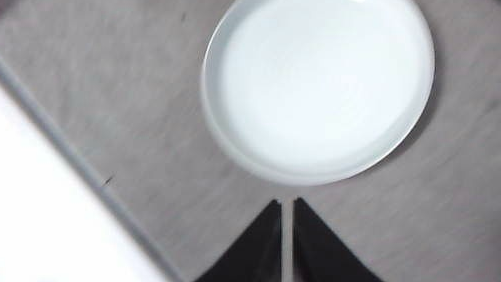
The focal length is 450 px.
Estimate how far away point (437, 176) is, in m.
0.334
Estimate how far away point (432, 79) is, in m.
0.357
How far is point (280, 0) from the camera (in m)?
0.402
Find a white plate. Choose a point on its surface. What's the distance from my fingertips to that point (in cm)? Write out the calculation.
Where the fingertips would meet: at (288, 214), depth ≈ 12.3 cm
White plate: at (318, 69), depth ≈ 37.7 cm
Ahead = object depth - fingertip depth = 37.7 - 12.3 = 25.4 cm
Right of the fingertips ≈ 2.7 cm
Down from the fingertips ≈ -6.0 cm
Total distance = √(ahead² + right² + down²) = √(25.4² + 2.7² + (-6.0)²) = 26.2 cm
